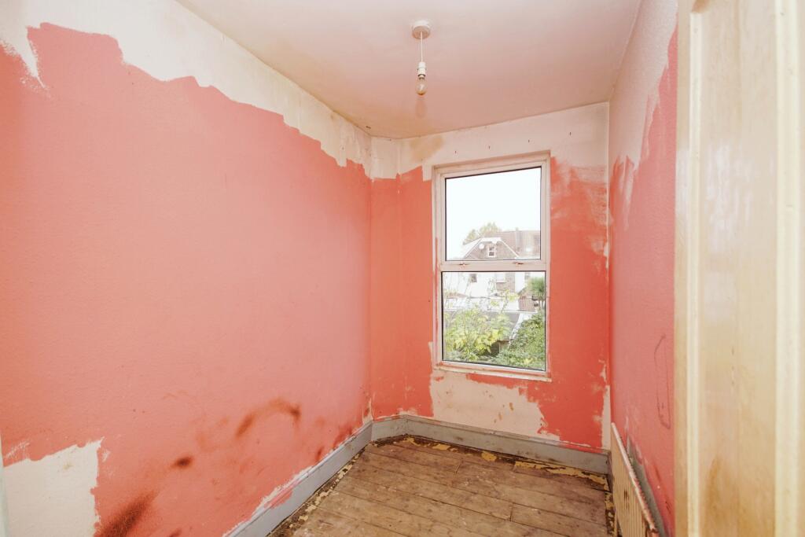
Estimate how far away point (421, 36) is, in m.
1.470
